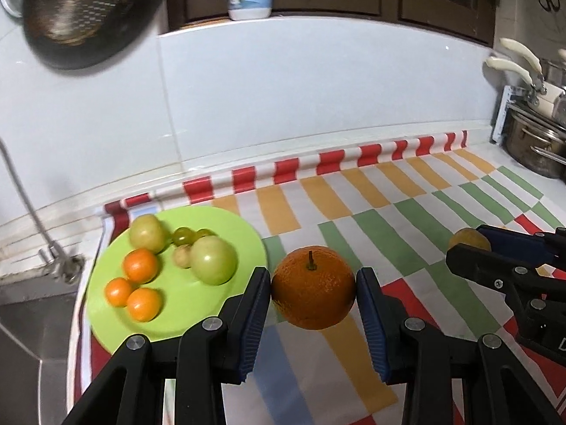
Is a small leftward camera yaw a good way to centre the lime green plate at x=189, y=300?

yes

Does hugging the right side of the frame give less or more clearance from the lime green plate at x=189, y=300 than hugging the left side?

more

